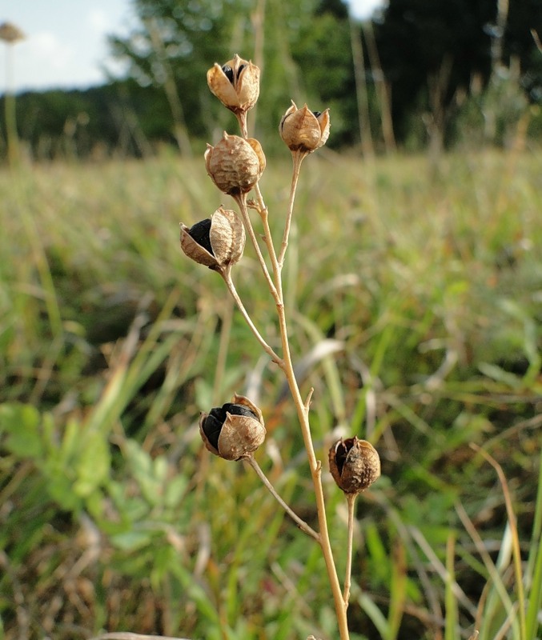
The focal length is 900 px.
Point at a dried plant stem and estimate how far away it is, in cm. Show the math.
Position in the image: (291, 202)
Edge pixels: (281, 268), (299, 151)
Span in pixels = sqrt((299 - 281)^2 + (268 - 151)^2) = 118 px
Physical span: about 1.4 cm
Depth = focal length * physical span / span in pixels = 900 * 1.4 / 118 = 10.7 cm
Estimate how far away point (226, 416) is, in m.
0.105
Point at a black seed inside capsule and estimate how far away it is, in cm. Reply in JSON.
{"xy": [220, 418], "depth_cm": 10.7}
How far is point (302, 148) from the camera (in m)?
0.109
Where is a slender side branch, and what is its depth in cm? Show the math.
Position in the image: (349, 548)
Edge pixels: (346, 608), (352, 494)
Span in pixels = sqrt((352 - 346)^2 + (608 - 494)^2) = 114 px
Physical span: about 1.4 cm
Depth = focal length * physical span / span in pixels = 900 * 1.4 / 114 = 11.1 cm
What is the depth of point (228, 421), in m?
0.104
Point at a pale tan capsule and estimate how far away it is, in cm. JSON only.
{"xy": [233, 429], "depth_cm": 10.4}
